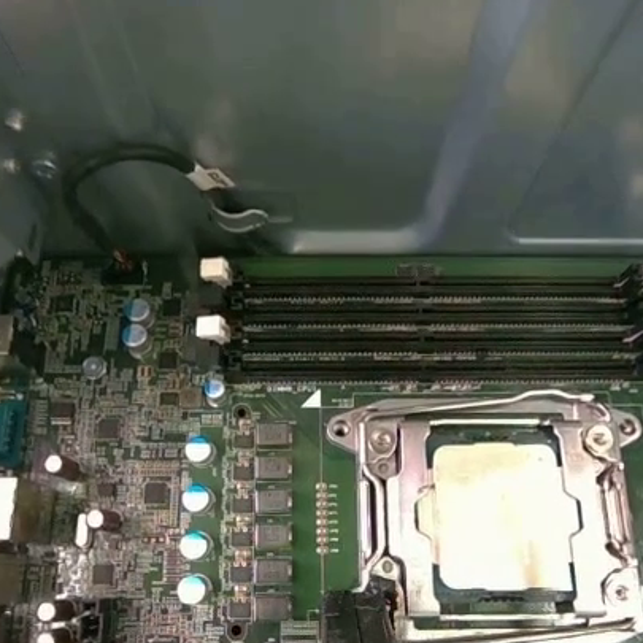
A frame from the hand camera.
**Question:** If an object sitting exactly at the photo's centre swapped places with the cpu, which way would that object move, right or left?
**Answer:** Right.

**Question:** Pushed sideways the long way to the frame's border, which border does the cpu hit, right or left?
**Answer:** Left.

